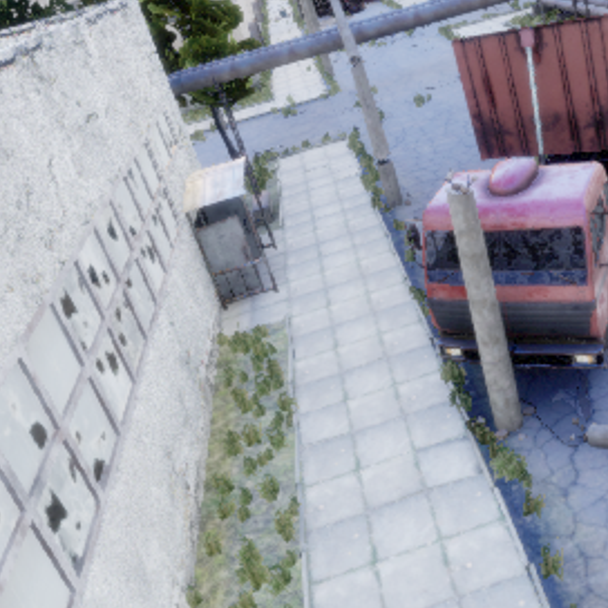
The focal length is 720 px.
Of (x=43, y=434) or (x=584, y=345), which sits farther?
(x=43, y=434)

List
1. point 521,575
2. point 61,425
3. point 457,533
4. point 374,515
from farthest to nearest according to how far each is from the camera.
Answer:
1. point 374,515
2. point 457,533
3. point 521,575
4. point 61,425

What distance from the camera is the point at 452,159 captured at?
2423 centimetres

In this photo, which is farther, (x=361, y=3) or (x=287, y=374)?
(x=361, y=3)

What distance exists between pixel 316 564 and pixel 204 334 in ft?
22.8

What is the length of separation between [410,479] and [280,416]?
3376 mm

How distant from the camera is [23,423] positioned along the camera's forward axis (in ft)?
57.9

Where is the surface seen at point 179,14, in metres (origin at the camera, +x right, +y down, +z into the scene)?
(-4.35, -10.46, 25.42)

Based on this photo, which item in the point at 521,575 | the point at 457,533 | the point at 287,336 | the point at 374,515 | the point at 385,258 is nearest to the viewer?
the point at 521,575

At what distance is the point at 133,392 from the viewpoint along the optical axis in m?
11.7

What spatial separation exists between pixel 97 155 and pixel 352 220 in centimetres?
1062

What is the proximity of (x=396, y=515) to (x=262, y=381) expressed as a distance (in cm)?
486

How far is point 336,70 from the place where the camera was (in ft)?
144

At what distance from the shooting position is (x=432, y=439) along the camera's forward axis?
12753 mm

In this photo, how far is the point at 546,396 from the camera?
497 inches

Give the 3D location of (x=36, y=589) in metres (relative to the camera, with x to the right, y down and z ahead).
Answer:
(-4.14, 4.45, 12.91)

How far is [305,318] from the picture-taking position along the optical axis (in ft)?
58.7

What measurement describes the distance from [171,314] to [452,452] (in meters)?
6.16

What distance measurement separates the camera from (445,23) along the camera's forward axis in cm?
4798

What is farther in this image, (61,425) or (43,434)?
(43,434)

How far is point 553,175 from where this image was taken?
37.5ft

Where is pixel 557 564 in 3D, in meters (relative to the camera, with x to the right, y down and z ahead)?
(3.38, 3.38, 9.52)

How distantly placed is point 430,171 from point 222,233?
851cm
